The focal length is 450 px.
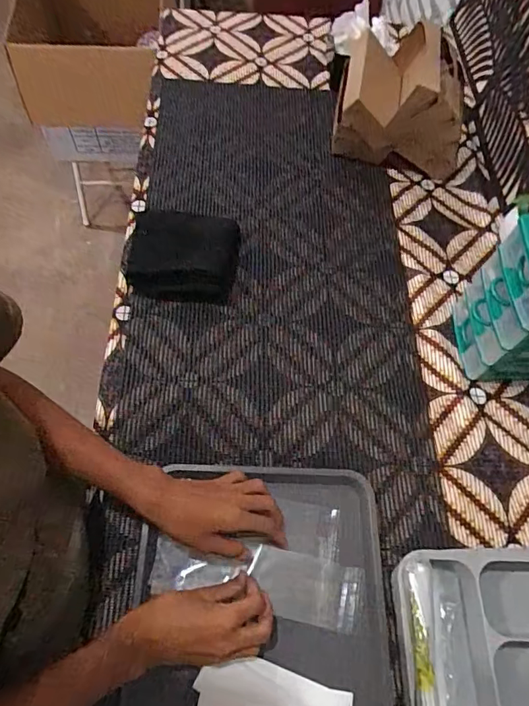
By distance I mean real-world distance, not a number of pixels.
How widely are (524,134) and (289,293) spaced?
0.501 metres

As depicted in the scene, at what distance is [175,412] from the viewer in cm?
61.6

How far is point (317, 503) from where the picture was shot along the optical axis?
1.856 ft

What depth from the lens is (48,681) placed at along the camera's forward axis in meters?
0.409

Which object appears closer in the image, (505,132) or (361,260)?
(361,260)

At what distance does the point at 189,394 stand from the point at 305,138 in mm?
544

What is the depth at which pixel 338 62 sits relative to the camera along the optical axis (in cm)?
92.8

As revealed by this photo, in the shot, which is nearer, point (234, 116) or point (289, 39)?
point (234, 116)

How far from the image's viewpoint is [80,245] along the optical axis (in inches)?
65.39

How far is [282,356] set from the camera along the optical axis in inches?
25.90

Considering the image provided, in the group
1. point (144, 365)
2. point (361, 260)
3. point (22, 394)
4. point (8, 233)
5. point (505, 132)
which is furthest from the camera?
point (8, 233)

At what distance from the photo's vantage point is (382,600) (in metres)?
0.525

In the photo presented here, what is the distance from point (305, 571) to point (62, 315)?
128.3 cm

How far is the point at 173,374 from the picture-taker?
2.099 feet

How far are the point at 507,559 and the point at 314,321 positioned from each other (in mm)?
388

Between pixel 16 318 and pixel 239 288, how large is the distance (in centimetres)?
33.1

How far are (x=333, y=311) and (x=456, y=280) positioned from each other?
214 millimetres

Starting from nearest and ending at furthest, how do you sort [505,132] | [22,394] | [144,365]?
[22,394] < [144,365] < [505,132]

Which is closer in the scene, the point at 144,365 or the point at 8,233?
the point at 144,365

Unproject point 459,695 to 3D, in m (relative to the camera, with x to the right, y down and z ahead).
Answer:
(0.206, 0.362, 0.476)

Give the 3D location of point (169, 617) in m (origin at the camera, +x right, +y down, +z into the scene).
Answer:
(-0.092, 0.258, 0.440)

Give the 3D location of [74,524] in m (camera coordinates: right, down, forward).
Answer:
(-0.203, 0.183, 0.481)

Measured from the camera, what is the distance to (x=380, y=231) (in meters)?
0.772
